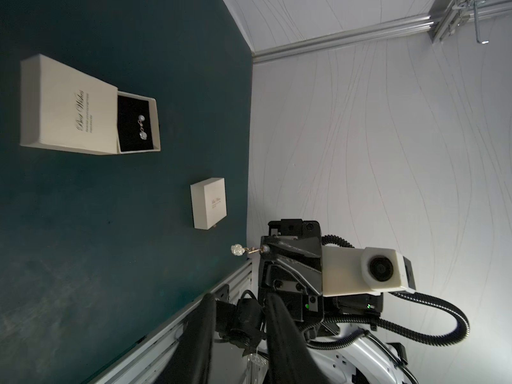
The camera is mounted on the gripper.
**Question:** Along the tool's pointing axis, how far past the tip is the jewelry box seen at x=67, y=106?
**Answer:** The jewelry box is 164 mm ahead.

**Question:** How should I move — left/right, up/down — so the gripper aims at the jewelry box?
**Answer:** You'd go 176 mm left and 56 mm up.

